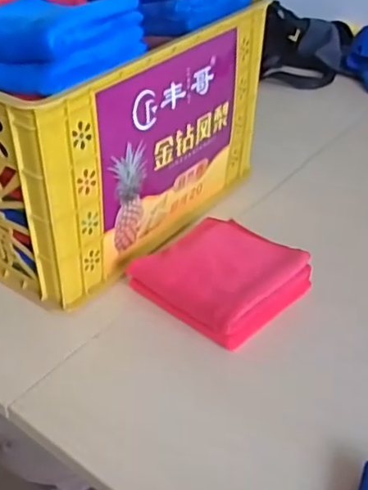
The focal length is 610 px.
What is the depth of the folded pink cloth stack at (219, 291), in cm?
78.2
